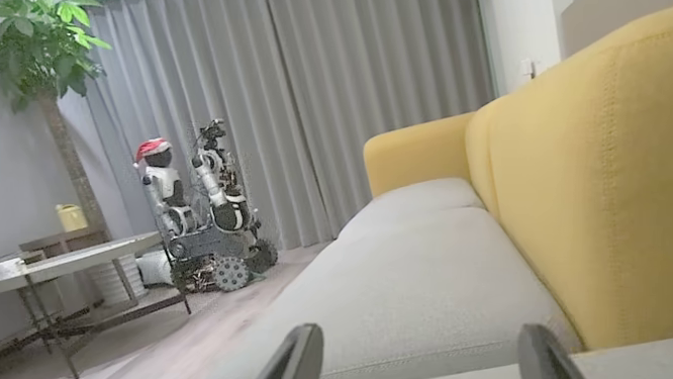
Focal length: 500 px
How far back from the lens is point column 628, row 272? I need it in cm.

52 centimeters

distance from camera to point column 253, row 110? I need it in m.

4.04 meters

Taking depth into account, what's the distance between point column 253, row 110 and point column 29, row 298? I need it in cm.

199 centimeters

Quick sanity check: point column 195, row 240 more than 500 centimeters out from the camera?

no

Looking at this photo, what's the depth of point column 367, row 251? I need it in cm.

123 centimeters

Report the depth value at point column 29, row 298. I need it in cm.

269 centimeters

